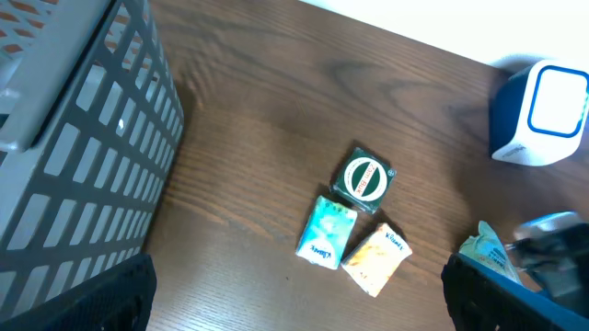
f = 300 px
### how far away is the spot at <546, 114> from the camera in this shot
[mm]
Somewhere near 374 mm.

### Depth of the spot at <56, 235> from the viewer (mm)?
It's about 158 mm away.

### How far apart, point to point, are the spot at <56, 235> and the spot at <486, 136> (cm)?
About 50.4 cm, straight-line.

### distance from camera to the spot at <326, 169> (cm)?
The depth is 40.4 cm.

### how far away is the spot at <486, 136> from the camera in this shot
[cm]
I'd say 44.0 cm.

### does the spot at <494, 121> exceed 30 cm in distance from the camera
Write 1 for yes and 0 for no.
1

